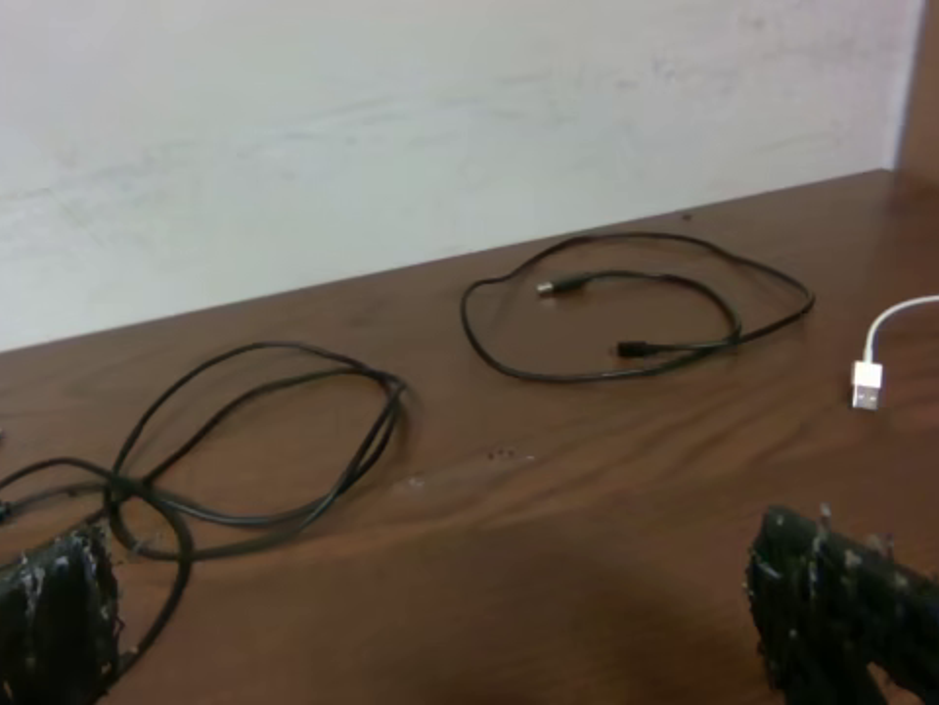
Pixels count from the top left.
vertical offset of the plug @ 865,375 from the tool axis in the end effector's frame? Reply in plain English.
The up/down offset of the plug @ 865,375 from the tool axis, in the gripper frame, is 3.4 inches down.
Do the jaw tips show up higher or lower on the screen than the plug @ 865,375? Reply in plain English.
The jaw tips are lower in the picture.
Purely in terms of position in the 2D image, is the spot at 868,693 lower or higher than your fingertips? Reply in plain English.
The spot at 868,693 is lower in the 2D image.
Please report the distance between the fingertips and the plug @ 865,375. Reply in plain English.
The gap between the jaw tips and the plug @ 865,375 is about 14.1 inches.
